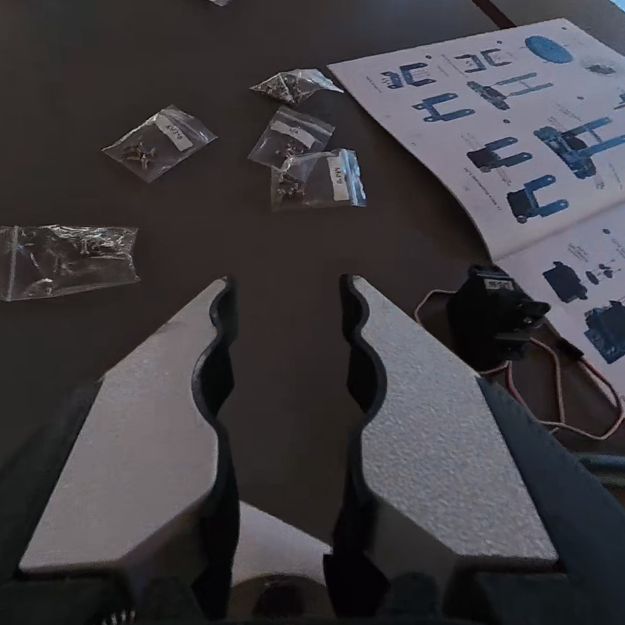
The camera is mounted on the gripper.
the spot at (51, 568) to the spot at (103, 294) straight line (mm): 204
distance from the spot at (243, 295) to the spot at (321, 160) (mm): 113
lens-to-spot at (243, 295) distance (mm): 262
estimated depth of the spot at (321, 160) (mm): 316
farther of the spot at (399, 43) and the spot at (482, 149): spot at (399, 43)
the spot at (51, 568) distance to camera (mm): 61
